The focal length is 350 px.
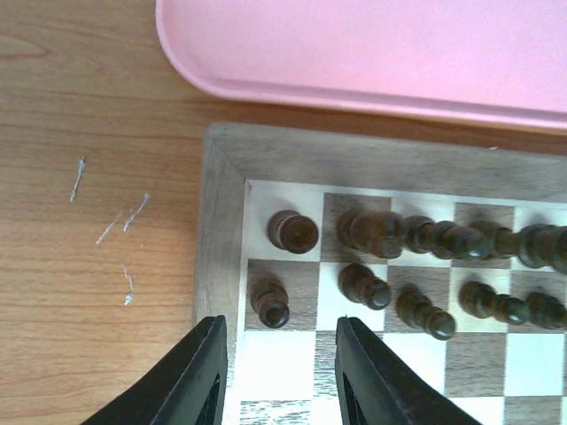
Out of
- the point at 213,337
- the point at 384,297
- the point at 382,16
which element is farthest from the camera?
the point at 382,16

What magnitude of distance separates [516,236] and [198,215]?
0.124 m

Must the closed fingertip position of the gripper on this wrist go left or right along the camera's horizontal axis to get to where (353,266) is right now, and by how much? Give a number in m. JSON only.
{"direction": "right", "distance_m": 0.030}

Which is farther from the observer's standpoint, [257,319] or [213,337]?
[257,319]

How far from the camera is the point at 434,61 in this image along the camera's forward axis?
0.178 meters

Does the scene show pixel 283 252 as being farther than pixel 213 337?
Yes

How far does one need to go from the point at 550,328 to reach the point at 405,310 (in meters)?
0.070

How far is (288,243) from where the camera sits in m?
0.115

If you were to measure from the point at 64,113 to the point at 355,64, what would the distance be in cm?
14.0

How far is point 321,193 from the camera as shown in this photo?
14.8 centimetres

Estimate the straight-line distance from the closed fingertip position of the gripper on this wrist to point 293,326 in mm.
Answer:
54

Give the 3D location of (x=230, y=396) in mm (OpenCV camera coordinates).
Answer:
(-21, 76, 144)

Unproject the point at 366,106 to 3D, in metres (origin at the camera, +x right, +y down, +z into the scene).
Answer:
(0.041, -0.051, 0.163)

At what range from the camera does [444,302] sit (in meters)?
0.156

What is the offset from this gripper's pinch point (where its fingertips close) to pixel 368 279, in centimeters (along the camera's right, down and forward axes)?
(3.2, -1.0, 3.5)

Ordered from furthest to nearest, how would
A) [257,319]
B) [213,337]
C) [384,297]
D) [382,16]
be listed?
[382,16] → [257,319] → [384,297] → [213,337]

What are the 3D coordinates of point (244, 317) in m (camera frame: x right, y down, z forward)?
(-0.015, 0.043, 0.144)

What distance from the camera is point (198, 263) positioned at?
142mm

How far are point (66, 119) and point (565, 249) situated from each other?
20.3 centimetres

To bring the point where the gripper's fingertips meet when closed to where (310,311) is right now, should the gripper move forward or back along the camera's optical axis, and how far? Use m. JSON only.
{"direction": "forward", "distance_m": 0.053}

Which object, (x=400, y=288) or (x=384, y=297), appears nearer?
(x=384, y=297)

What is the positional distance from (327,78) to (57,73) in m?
0.126

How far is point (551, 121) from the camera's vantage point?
0.173 metres

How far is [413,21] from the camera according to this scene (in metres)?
0.176

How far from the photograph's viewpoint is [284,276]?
0.146 m

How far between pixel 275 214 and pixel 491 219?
0.100 m

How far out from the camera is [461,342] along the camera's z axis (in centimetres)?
15.7
